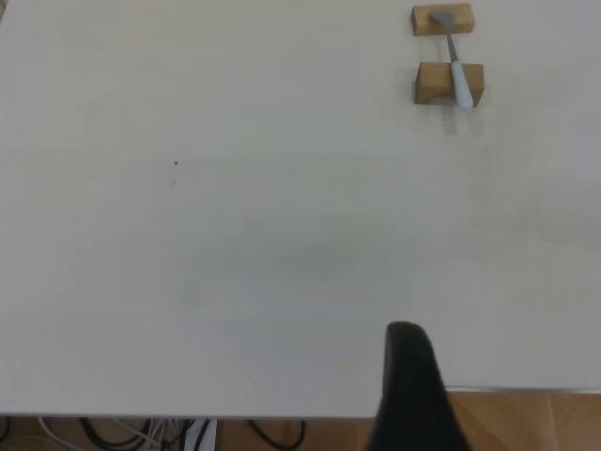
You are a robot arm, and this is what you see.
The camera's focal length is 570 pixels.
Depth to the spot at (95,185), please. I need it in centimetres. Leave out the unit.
54.9
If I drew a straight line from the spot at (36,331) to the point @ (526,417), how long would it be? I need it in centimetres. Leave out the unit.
113.1
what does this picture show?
a white tabletop with a small grey utensil lying across two wooden blocks, and part of a black gripper at the bottom.
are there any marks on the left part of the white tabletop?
yes, a couple of tiny dark specks
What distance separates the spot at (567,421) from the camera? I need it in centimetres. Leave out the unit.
128.9
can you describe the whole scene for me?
a mostly bare white table is seen from above, with two brown wooden blocks near the top right and a small utensil with a pale handle resting across them. a dark gripper finger pokes in from the bottom. past the table's near edge there are some cables and a brown, wood-like surface.
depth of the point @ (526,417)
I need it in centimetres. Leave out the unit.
129.7
